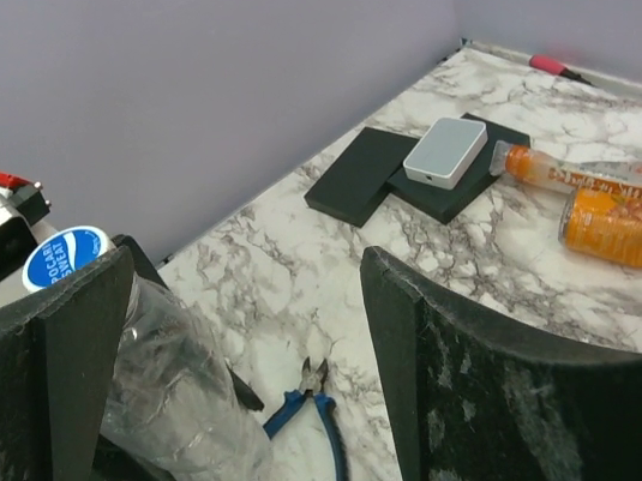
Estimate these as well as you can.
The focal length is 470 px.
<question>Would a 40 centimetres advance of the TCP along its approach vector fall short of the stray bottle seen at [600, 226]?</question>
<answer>no</answer>
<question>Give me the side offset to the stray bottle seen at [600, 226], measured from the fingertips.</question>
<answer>33.3 centimetres right, approximately.</answer>
